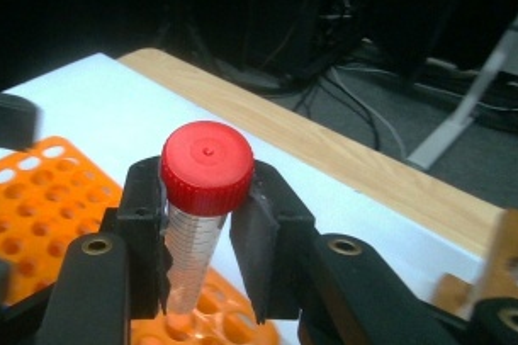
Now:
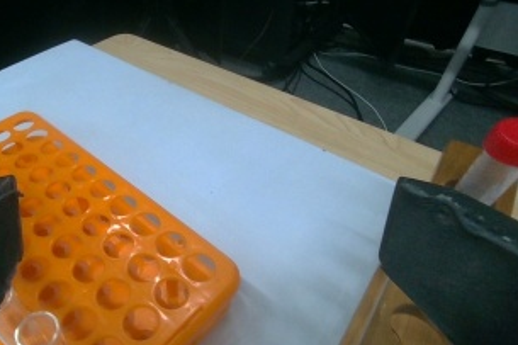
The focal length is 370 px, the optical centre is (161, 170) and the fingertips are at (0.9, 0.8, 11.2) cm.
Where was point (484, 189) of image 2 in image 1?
out of view
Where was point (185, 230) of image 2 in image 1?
[224, 283]
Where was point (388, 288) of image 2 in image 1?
out of view
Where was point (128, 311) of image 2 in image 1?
out of view
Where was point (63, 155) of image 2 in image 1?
[95, 188]
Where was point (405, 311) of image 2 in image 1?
out of view
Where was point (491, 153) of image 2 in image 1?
out of view
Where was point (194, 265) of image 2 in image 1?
[234, 324]
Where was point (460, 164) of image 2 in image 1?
out of view
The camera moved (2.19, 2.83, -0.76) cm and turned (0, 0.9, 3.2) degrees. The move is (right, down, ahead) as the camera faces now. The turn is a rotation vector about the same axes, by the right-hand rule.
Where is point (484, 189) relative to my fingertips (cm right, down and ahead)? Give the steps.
Match in image 1: out of view, so can't triangulate
Depth ≈ 17.0 cm
Right of the camera ≈ 15.0 cm
Down from the camera ≈ 0.9 cm
Offset = (right, down, depth) − fingertips = (15.0, 0.9, 17.0) − (0.9, 0.8, 11.2) = (14.1, 0.1, 5.8) cm
Between the fingers? no
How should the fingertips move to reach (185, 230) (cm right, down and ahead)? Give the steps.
Match in image 1: (224, 283)
Lens distortion: small
With the camera's turn undone = (224, 283) rotated by (0, -0.9, -3.2) degrees = (224, 279)
Disparity in y = 279 − 230 = 49 px
Pixels from centre = 279 − 170 = 109 px
Depth = (focal length × move down − pixels from centre × move ahead) / disparity = (370 × 2.83 − 109 × (-0.76)) / 49 = (1047.1 − (-82.84)) / 49 = 1129.94 / 49 = 23.1 cm
Right of the camera = (x − centre x) × depth / focal length = (185 − 161) × 23.1 / 370 = 1.5 cm
Down from the camera = (y − centre y) × depth / focal length = (230 − 170) × 23.1 / 370 = 3.7 cm
Offset = (right, down, depth) − fingertips = (1.5, 3.7, 23.1) − (0.9, 0.8, 11.2) = (0.6, 2.9, 11.9) cm
Between the fingers? no
